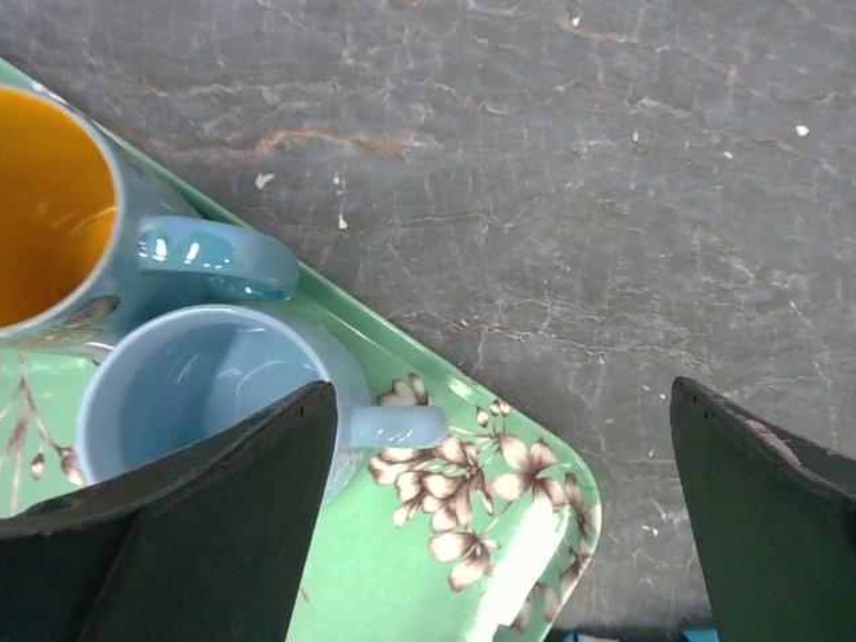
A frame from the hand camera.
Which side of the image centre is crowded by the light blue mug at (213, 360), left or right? left
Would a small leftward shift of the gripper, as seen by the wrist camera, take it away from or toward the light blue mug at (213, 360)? toward
